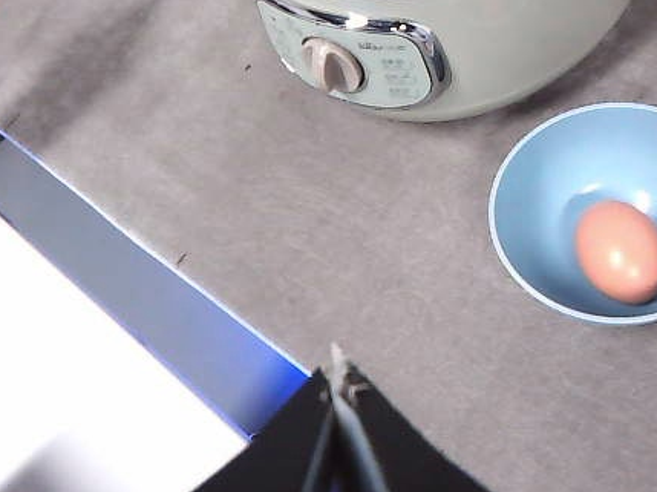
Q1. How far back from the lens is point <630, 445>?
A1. 0.351 m.

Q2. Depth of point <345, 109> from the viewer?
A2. 0.484 m.

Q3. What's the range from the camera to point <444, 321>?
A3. 0.406 m.

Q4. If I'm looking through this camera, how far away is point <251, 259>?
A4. 0.461 m.

